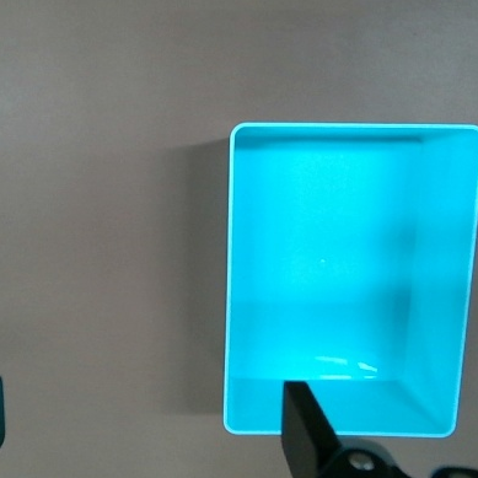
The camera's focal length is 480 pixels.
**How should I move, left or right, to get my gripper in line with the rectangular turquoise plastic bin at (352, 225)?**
Going by the photo, right.

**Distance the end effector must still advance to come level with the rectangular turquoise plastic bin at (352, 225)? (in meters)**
About 0.392 m, forward only.

